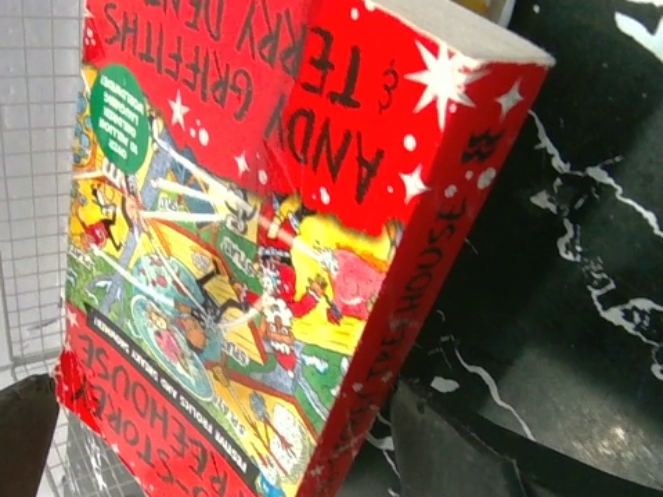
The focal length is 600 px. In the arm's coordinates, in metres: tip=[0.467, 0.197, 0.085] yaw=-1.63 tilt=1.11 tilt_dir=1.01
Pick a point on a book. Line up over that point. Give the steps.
Book: at (303, 110)
Spot straight below the gripper: (256, 380)
Error right in the picture ~ 0.014 m
Error up in the picture ~ 0.067 m
Picture right, in the arm's axes = (cos(yaw), sin(yaw)) = (cos(-1.63), sin(-1.63)) = (-0.059, -0.998)
Picture up, in the arm's axes = (-sin(yaw), cos(yaw)) = (0.998, -0.059)
Move = error right * picture right + error up * picture up = 0.014 * (-0.059, -0.998) + 0.067 * (0.998, -0.059) = (0.066, -0.018) m
New position = tip + move = (0.467, 0.197) + (0.066, -0.018) = (0.533, 0.179) m
Length of the move = sqrt(0.066**2 + (-0.018)**2) = 0.068 m
Lined up before moving (within 0.02 m)? 0.068 >= 0.02, so no
